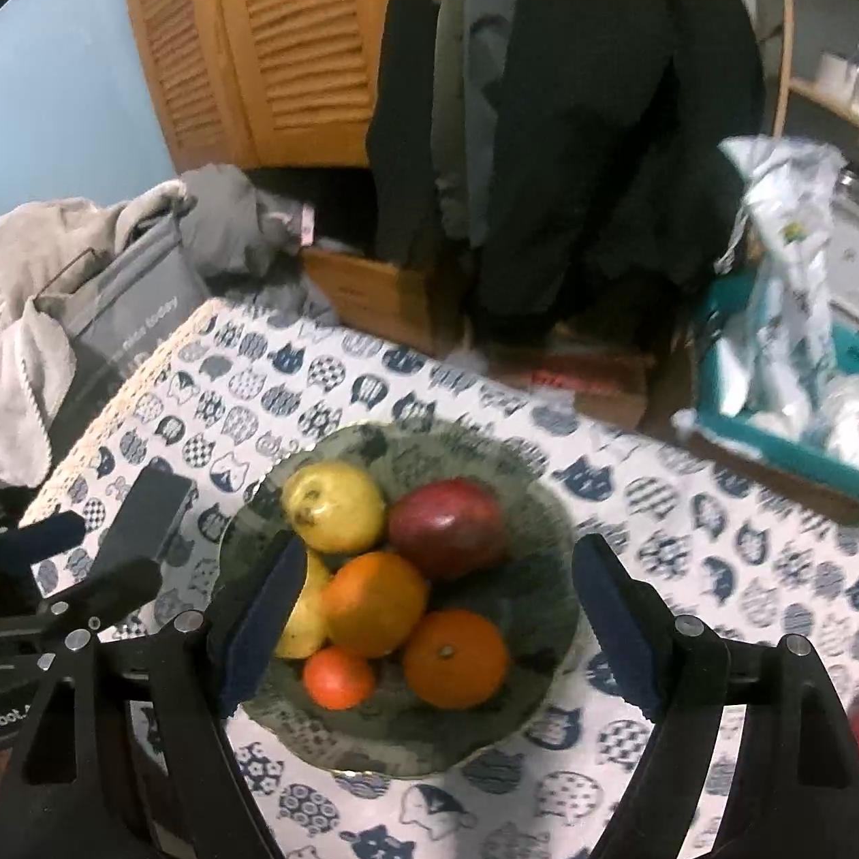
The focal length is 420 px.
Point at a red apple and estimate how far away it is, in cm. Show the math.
Location: (445, 526)
Edge pixels: (394, 546), (502, 511)
Size in pixels = sqrt((502 - 394)**2 + (546 - 511)**2) = 114 px
Real size ~ 7.0 cm
Depth = focal length * real size / size in pixels = 420 * 7.0 / 114 = 25.8 cm
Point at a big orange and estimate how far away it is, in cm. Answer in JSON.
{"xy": [456, 655], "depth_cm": 20.5}
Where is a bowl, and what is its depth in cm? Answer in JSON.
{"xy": [392, 735], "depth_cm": 22.1}
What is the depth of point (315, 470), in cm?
25.7
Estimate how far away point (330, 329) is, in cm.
41.6
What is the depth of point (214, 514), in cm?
33.2
